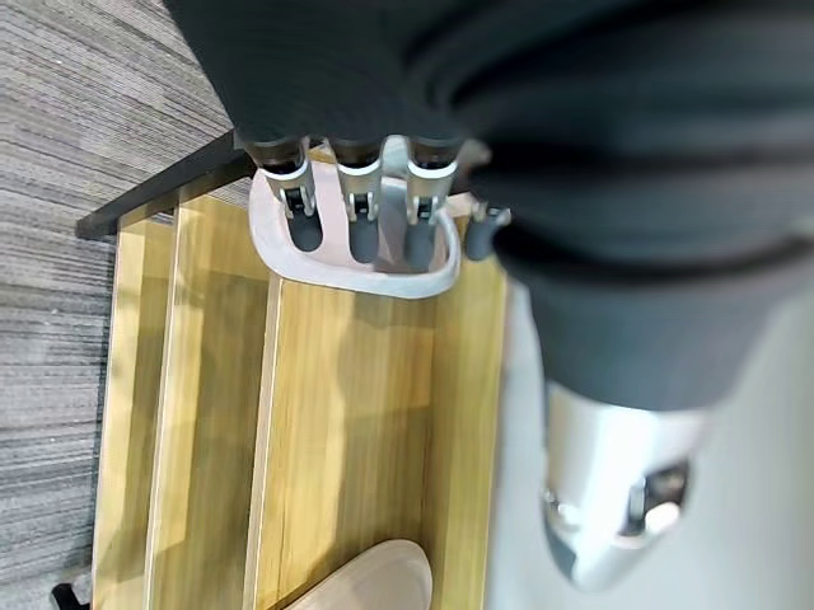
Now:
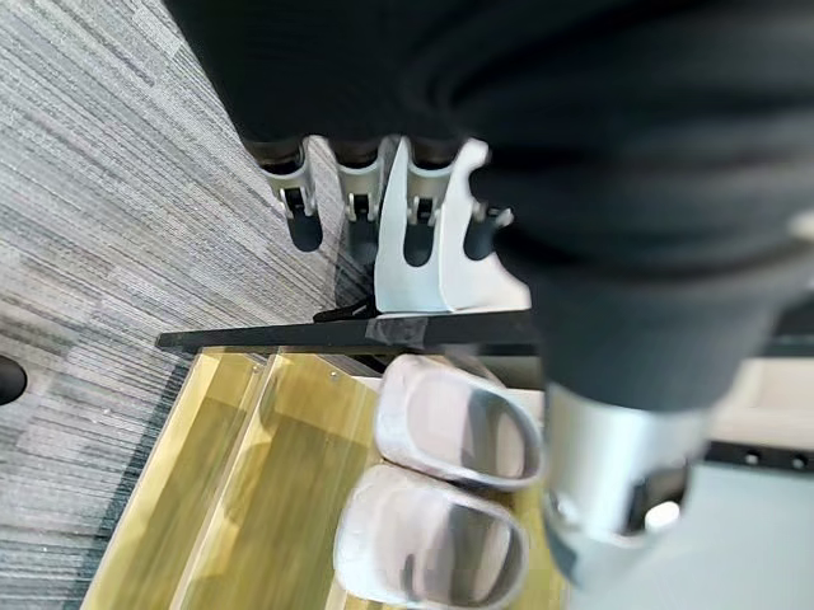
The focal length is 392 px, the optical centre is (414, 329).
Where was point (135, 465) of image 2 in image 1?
[105, 355]
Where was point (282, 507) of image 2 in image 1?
[242, 365]
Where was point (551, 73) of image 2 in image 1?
on the gripper
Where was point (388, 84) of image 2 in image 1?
on the gripper
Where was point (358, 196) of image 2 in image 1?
on the gripper
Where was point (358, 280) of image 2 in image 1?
hidden
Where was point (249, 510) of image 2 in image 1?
[208, 372]
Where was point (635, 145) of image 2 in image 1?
on the gripper
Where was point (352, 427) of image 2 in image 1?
hidden
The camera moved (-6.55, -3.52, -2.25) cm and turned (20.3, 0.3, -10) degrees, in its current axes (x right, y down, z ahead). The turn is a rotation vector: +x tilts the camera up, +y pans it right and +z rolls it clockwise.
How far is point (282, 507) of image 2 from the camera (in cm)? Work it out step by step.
Match in image 1: (242, 365)
Lens distortion: small
With the camera's turn undone = (242, 365) rotated by (-20.3, -0.3, 10) degrees = (207, 480)
Parallax in x = 207 - 282 = -75 px
Pixels from centre = 207 - 414 = -207 px
Depth = (focal length × move right - pixels from centre × move ahead) / parallax = (392 × (-6.55) - (-207) × (-2.25)) / (-75) = (-2567.6 - 465.75) / (-75) = -3033.35 / (-75) = 40.4 cm
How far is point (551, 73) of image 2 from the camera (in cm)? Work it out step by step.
Match in image 1: it moves with the camera, so can't triangulate
Depth by eye ≈ 4.6 cm
